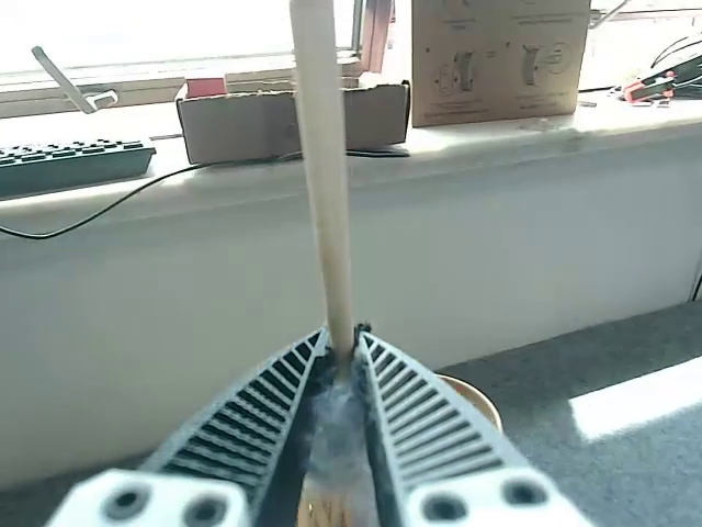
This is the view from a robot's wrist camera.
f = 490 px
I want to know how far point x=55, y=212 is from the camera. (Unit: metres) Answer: 0.35
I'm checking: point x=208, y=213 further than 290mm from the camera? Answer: Yes.
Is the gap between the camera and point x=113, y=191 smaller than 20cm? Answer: No.
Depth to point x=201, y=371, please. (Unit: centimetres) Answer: 49
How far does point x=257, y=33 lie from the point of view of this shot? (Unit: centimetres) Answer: 77
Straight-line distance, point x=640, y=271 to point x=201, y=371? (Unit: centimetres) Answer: 56
